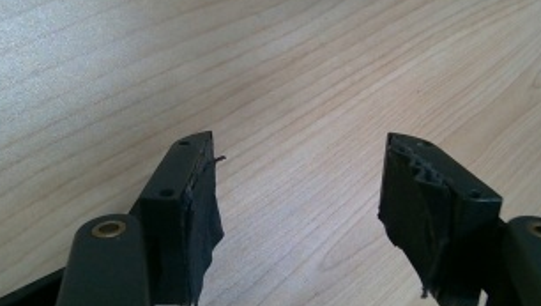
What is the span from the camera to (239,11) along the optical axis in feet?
0.452

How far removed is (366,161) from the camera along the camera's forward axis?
0.552 feet

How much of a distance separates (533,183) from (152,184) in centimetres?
24.7

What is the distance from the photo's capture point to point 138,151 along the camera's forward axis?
0.120m

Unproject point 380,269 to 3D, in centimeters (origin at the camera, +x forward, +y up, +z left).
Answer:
(17.3, -5.2, -5.0)

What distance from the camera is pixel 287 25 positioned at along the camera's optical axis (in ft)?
0.485

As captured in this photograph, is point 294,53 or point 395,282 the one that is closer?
point 294,53

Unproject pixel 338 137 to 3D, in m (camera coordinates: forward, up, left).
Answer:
(0.160, 0.007, -0.028)

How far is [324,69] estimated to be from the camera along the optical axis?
157 millimetres

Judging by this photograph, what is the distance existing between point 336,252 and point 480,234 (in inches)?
3.58

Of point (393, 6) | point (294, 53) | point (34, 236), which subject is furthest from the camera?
point (393, 6)

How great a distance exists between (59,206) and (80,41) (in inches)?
1.90

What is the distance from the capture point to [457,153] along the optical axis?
0.658 feet

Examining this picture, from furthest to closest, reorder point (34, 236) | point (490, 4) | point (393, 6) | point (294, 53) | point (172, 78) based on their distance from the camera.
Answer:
point (490, 4) → point (393, 6) → point (294, 53) → point (172, 78) → point (34, 236)

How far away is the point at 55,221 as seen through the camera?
0.108 metres

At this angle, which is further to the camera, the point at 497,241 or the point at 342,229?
the point at 342,229

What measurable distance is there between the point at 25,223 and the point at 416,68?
0.171 m

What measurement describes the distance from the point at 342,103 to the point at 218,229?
80 millimetres

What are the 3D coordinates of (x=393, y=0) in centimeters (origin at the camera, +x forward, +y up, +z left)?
(17.7, 7.0, -5.6)

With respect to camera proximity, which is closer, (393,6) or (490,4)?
(393,6)

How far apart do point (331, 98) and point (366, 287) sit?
8.4 cm

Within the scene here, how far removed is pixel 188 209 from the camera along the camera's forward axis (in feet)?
0.255

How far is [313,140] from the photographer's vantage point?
154 millimetres
